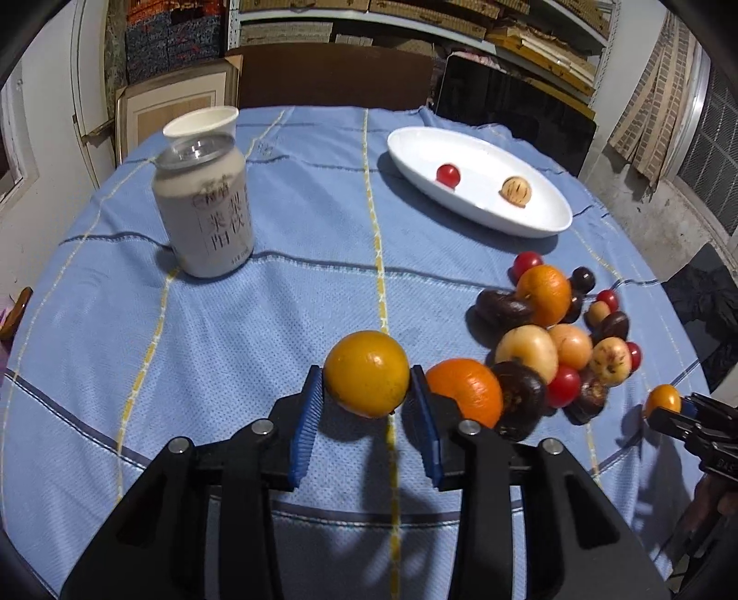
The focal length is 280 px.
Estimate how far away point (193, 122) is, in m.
0.19
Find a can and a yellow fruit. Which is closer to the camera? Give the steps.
Can: pixel (198, 186), depth ~ 12.8 cm
Yellow fruit: pixel (367, 369), depth ~ 10.5 cm
Compare the depths: 10.5 < 12.8
Closer: yellow fruit
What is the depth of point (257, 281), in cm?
19.0
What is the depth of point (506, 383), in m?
0.13
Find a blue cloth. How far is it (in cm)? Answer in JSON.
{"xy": [242, 338], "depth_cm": 15.9}
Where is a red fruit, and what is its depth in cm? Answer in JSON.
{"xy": [565, 386], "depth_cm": 14.3}
